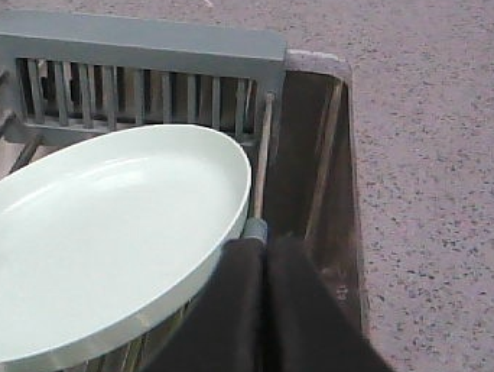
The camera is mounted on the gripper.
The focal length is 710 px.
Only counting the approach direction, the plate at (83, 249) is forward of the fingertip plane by 22.9 cm.
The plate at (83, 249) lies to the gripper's left.
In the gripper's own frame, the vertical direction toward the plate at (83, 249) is down.
